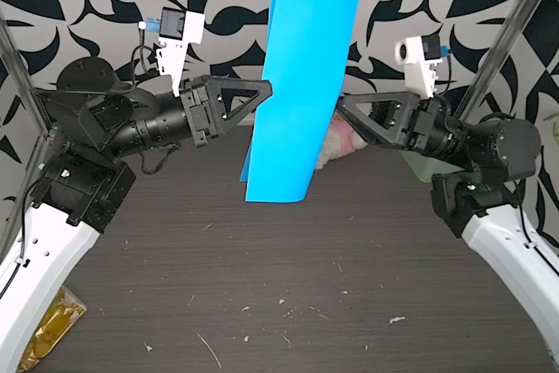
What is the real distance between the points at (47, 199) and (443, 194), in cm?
46.9
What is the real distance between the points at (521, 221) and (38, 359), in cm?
82.6
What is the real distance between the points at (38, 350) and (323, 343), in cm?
54.7
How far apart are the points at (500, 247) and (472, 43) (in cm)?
74.2
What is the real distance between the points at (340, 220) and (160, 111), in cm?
66.7
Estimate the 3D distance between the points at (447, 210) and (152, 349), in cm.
59.9
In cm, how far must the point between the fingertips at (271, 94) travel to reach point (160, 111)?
12.9
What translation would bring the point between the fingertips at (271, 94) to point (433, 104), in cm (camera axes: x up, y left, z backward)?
-1.2, -18.9, 0.0
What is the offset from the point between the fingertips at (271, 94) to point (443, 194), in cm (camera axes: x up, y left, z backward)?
-11.9, -22.3, -4.9
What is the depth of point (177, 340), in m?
0.860
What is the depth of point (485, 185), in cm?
56.0
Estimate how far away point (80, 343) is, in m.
0.855
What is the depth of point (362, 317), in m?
0.889
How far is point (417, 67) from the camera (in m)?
0.538
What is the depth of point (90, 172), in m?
0.456
